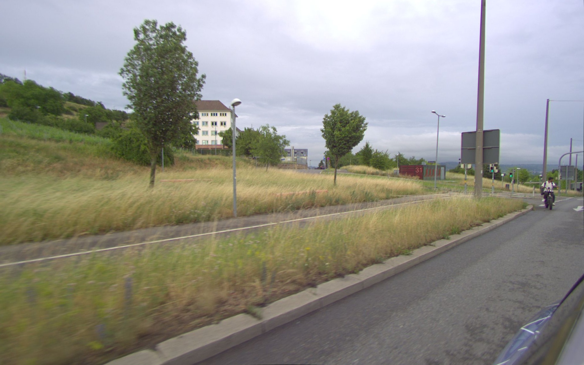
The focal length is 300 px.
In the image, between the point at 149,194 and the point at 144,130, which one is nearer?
the point at 149,194

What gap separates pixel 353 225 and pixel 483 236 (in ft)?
11.2

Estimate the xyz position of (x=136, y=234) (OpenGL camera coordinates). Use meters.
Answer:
(-3.99, -1.39, -7.93)

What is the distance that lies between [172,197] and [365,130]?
15358 mm

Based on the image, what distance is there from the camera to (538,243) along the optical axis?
7.06 metres

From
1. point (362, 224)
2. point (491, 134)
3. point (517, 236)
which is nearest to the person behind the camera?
point (362, 224)

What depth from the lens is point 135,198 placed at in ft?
32.5

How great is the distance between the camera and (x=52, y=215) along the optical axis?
7.84 meters

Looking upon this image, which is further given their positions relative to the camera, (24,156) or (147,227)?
(24,156)

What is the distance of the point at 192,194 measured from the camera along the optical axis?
11037mm

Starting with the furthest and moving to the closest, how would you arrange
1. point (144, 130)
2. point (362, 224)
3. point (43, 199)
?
point (144, 130), point (43, 199), point (362, 224)

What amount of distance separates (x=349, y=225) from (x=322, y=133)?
15258mm

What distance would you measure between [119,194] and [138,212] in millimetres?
973

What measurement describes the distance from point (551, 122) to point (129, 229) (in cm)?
4855

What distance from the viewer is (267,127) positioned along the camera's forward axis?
3869 cm

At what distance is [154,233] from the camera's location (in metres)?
8.08

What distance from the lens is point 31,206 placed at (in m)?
7.82

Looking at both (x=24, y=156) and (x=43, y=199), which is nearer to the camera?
(x=43, y=199)

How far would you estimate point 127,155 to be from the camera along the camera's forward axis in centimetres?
3484

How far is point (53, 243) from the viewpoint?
695 cm

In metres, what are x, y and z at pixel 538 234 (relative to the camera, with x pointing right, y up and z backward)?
(6.84, -1.47, -8.25)

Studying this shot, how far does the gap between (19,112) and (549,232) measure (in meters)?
107

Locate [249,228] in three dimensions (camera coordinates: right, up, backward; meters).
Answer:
(-1.16, -1.43, -9.04)
